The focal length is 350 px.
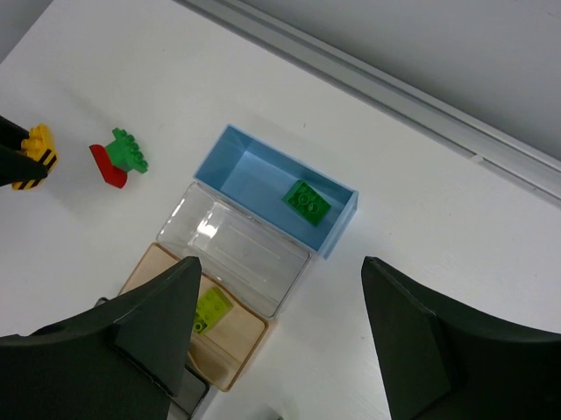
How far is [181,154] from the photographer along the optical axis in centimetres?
47.5

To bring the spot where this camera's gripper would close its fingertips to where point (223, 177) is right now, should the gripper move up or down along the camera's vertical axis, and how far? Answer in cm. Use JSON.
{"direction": "up", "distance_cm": 6.9}

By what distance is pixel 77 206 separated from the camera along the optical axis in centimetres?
48.8

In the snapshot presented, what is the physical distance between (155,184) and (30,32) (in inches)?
15.40

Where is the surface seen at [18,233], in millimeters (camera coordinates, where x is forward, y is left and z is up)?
(496, 390, -28)

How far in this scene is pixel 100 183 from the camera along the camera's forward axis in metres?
0.489

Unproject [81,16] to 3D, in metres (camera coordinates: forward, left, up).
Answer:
(0.569, 0.342, 0.331)

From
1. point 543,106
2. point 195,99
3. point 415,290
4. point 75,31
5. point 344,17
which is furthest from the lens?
point 75,31

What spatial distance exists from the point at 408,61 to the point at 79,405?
47.6 cm

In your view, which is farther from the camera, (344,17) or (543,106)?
(344,17)

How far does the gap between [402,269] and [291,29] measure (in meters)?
0.375

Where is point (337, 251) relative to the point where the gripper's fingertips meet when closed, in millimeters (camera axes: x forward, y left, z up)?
(259, -63, -23)

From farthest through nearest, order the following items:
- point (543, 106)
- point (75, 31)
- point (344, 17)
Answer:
point (75, 31), point (344, 17), point (543, 106)

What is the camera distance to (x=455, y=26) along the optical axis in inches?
13.70

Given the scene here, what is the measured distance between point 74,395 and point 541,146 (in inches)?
19.87

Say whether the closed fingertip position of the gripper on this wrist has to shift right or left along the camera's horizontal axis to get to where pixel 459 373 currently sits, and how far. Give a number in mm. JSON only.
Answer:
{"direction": "right", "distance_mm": 37}

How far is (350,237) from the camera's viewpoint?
0.409 metres

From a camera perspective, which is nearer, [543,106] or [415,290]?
[415,290]

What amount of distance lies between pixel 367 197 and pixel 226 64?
28.0cm

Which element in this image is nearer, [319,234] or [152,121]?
[319,234]

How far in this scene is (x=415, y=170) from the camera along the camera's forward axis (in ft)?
1.351

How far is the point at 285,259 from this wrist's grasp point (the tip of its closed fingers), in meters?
0.270

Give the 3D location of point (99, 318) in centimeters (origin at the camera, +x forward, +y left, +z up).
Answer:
(8.1, 4.4, -2.5)

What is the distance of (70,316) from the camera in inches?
17.82

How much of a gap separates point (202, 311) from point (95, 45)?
1.520ft

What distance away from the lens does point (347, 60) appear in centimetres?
47.5

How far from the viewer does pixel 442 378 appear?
76mm
